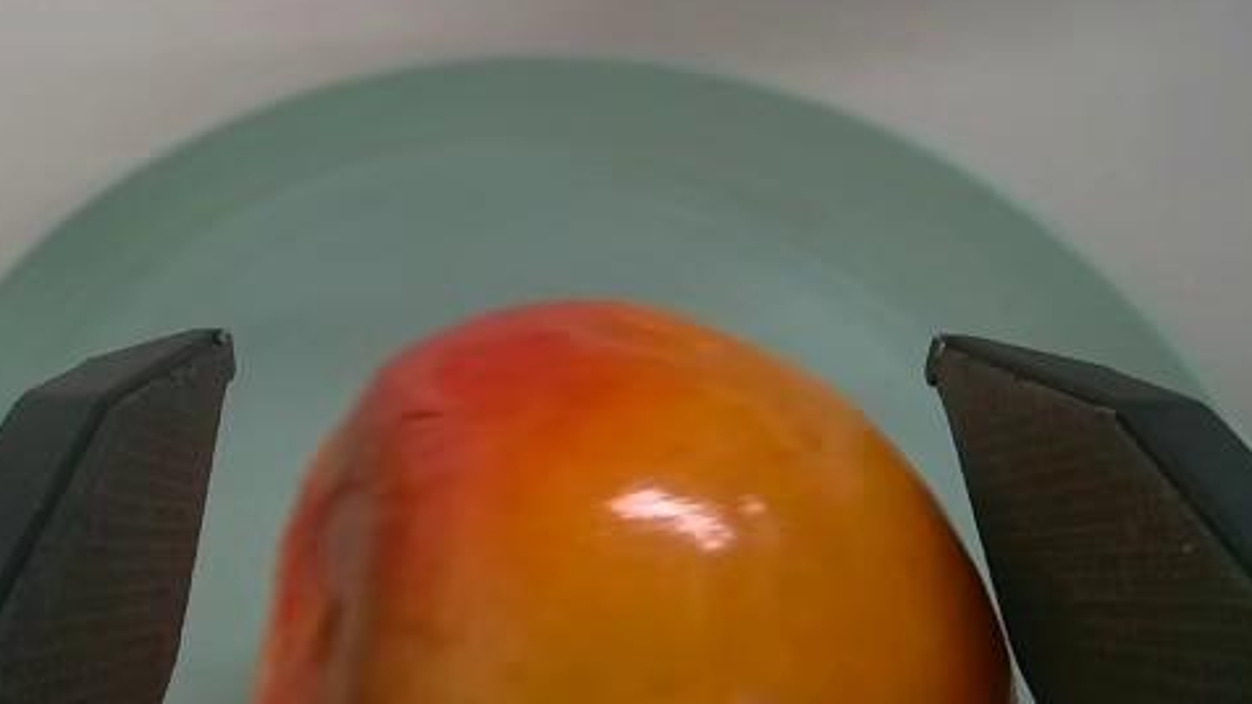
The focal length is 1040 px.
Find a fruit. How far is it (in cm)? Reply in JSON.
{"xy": [633, 637], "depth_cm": 7.0}
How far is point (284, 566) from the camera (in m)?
0.093
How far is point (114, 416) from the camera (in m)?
0.076
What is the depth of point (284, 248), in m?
0.196
